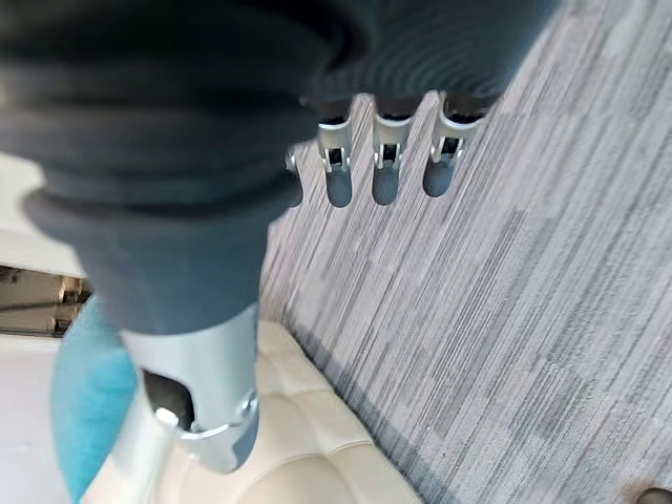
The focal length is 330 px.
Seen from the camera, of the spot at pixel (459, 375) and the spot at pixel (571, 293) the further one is the spot at pixel (459, 375).
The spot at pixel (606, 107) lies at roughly 0.54 metres from the camera.
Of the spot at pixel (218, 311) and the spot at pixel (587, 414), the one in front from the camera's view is the spot at pixel (218, 311).
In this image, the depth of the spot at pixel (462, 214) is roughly 0.70 metres.
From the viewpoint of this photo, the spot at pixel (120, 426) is 0.79 metres away.
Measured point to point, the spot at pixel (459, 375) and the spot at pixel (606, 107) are 0.52 metres apart.
